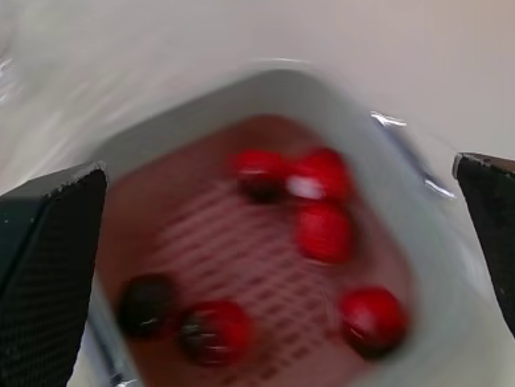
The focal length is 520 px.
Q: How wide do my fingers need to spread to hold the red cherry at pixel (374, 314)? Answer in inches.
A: 1.1 inches
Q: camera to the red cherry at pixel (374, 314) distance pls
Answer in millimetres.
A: 220 millimetres
